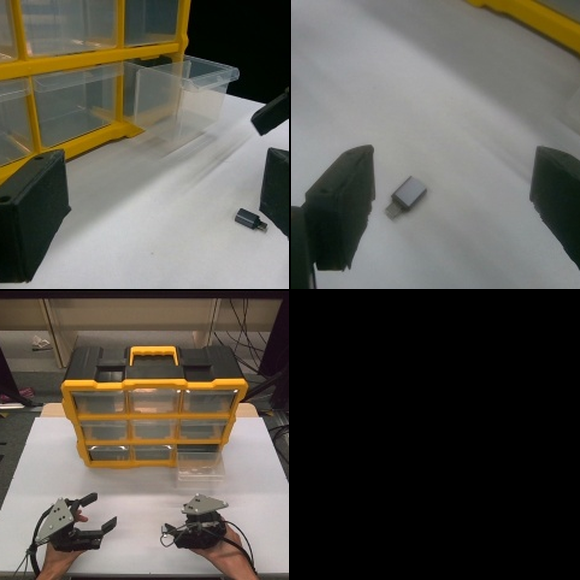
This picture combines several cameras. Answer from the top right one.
Operator: Teleop here, how wide is the small grey USB adapter located at (408, 194) so I can set the jaws, in inches? Leave out the unit.
Robot: 0.6
Operator: Figure out the length of the small grey USB adapter located at (408, 194). (Unit: inches) Leave out the unit.
Robot: 1.2
Operator: For this image, determine the depth of the small grey USB adapter located at (408, 194). (Unit: inches) Leave out the unit.
Robot: 6.5
